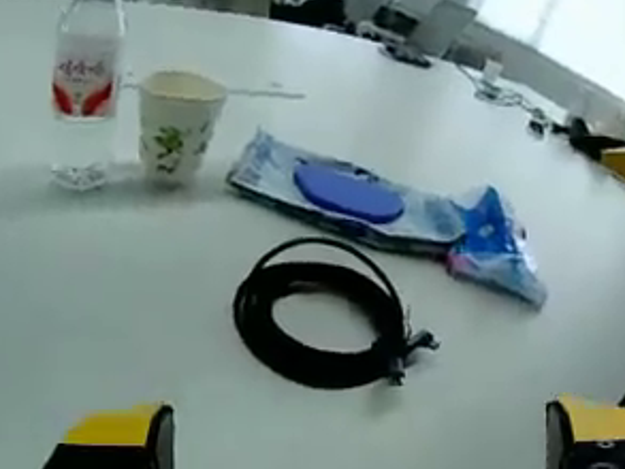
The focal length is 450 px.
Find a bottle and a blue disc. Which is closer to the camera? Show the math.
Bottle: pixel (92, 28), depth ≈ 24.9 cm
Blue disc: pixel (342, 192), depth ≈ 41.7 cm
Compare the depths: 24.9 < 41.7
Answer: bottle
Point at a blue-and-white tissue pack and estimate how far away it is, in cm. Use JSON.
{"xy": [263, 167], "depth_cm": 41.2}
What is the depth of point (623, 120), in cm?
140.2
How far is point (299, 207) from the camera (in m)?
0.376
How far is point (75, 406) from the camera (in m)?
0.176
